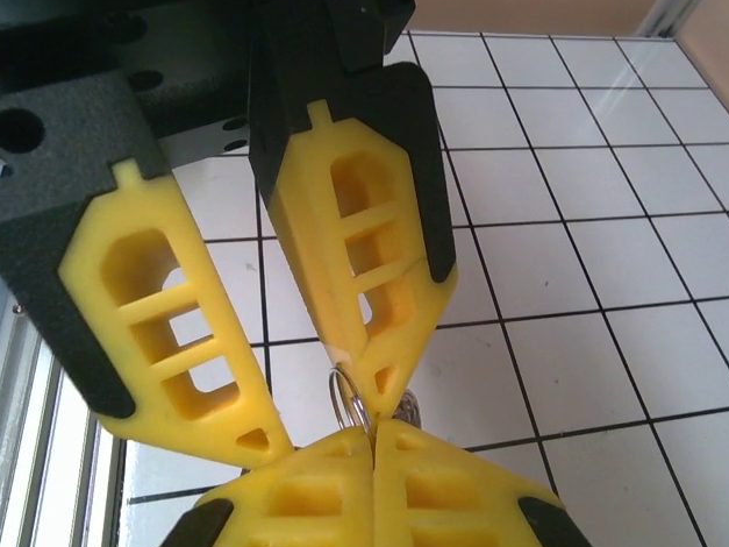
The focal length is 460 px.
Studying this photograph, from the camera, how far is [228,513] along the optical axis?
6.0 centimetres

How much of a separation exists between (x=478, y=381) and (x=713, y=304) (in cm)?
25.9

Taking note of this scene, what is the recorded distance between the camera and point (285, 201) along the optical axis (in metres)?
0.096

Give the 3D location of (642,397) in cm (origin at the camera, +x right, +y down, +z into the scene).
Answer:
(23.2, 10.3, 37.9)

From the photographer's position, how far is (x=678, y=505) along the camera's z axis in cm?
34.0

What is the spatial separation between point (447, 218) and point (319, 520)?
5.7 centimetres

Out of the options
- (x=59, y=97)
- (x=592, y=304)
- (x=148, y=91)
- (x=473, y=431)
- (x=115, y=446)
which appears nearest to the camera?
(x=59, y=97)

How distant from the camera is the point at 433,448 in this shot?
7.7 centimetres

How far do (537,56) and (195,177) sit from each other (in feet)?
1.519

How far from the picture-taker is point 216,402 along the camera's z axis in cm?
8.5

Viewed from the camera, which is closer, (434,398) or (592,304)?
(434,398)

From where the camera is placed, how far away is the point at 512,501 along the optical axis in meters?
0.061

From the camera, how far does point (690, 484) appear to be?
1.142 feet

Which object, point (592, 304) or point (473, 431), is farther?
point (592, 304)

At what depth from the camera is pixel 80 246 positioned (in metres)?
0.066

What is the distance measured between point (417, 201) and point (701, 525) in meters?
0.398

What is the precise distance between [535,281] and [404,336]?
0.363 m

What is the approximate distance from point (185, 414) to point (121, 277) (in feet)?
0.085

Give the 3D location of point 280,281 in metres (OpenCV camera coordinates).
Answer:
(-0.071, 0.006, 0.388)

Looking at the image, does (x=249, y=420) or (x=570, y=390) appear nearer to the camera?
(x=249, y=420)

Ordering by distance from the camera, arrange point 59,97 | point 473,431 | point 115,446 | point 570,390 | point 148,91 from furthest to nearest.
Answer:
point 570,390 > point 473,431 > point 115,446 > point 148,91 > point 59,97

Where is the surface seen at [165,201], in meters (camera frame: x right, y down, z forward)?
(-0.030, -0.011, 0.069)

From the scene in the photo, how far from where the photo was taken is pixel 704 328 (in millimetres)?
422
